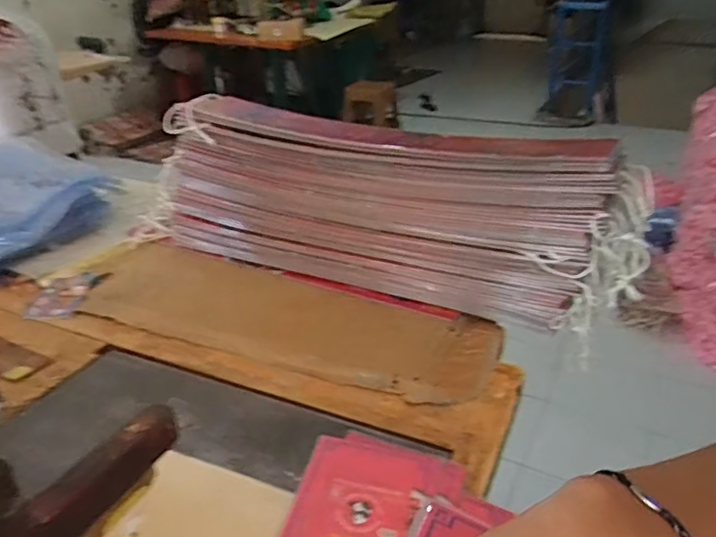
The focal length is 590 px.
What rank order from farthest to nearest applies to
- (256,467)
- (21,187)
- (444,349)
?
(21,187) > (444,349) > (256,467)

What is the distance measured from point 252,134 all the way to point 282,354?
30.1cm

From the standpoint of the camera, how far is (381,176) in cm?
69.6

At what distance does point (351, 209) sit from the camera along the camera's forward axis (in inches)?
28.46

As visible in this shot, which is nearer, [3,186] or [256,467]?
[256,467]

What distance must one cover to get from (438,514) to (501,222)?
398 millimetres

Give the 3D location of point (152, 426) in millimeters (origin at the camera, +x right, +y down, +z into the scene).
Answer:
(-151, 116, 431)

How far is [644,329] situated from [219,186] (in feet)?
6.456

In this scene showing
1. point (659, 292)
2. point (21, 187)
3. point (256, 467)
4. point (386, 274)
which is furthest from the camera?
point (659, 292)

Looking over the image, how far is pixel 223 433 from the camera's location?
21.03 inches

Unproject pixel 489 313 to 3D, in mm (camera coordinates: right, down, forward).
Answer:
(155, 53, 690)

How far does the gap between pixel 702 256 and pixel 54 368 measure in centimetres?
261.0

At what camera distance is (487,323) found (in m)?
0.684

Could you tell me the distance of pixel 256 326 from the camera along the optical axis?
685mm

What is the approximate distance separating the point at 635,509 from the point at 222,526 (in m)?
0.305

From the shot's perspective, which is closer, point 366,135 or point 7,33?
point 366,135

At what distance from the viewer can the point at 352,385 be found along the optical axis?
58.8cm

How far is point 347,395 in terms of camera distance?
58.2cm

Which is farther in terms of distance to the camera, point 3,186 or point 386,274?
point 3,186

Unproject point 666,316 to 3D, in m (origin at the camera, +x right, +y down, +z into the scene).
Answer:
(1.114, 0.174, 2.124)

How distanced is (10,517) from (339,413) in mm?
296

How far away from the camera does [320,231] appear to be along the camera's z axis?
750mm

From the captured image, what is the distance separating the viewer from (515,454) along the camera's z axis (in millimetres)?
1861
